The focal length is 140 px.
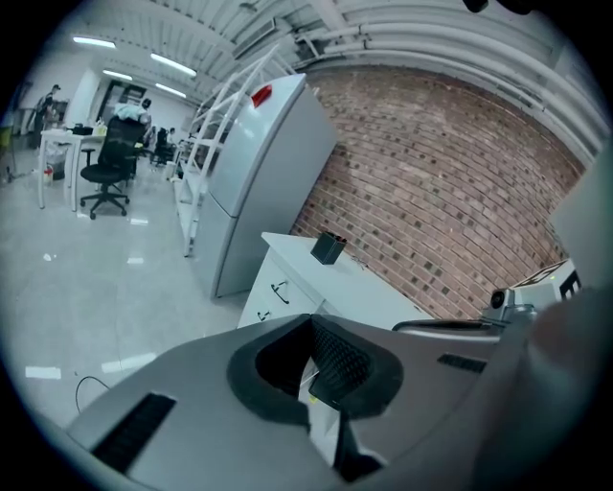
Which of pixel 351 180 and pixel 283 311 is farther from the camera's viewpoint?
pixel 351 180

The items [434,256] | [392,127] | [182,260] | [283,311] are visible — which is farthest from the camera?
[182,260]

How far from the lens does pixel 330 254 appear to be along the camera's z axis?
585mm

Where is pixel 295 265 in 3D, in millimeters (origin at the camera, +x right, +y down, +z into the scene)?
(-40, 71, 482)

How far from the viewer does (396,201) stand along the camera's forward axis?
82.4cm

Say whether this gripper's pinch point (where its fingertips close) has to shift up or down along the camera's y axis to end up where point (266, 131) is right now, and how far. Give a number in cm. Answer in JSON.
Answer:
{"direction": "up", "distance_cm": 59.4}

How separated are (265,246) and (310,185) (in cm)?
57.9

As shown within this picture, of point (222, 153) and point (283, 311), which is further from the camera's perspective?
point (222, 153)

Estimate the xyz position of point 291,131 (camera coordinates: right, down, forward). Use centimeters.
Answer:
(-8.5, -60.8, 67.0)

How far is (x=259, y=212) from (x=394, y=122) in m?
1.174

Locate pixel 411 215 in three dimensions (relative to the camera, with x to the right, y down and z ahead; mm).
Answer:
(640, -177, 775)

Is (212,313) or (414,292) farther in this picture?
(212,313)

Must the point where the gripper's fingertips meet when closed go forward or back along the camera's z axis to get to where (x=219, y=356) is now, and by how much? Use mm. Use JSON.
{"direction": "back", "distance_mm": 64}

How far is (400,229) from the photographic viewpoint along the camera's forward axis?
2.661ft

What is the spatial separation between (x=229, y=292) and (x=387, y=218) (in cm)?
127.0

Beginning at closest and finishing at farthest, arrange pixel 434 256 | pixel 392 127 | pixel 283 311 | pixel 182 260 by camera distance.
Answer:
pixel 283 311, pixel 434 256, pixel 392 127, pixel 182 260

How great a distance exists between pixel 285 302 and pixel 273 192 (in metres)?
0.630

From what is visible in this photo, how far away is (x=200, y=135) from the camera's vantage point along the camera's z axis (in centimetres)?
125.9

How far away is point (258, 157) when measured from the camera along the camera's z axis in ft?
2.072

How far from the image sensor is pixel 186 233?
115.3cm

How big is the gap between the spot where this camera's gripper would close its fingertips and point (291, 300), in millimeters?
476

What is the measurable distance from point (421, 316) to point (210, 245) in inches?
52.50

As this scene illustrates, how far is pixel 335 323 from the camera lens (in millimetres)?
97

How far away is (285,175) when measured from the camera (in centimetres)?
83.4

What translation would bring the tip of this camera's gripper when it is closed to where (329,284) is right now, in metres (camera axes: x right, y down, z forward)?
(0.068, 0.083, 0.366)

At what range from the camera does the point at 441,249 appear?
677 mm

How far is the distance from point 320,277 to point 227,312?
85.2cm
